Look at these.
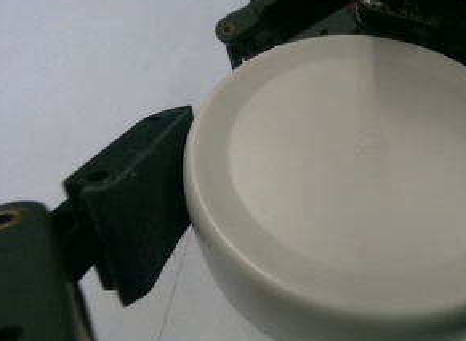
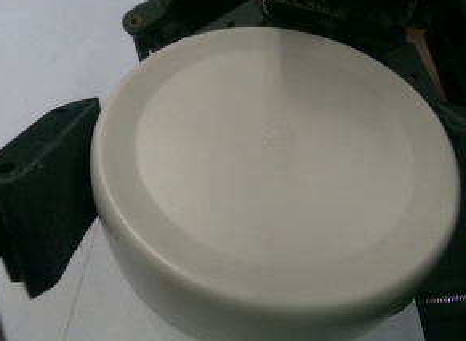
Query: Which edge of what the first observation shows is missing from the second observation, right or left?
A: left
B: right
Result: A: left
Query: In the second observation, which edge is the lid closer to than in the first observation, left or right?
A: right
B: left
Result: B: left
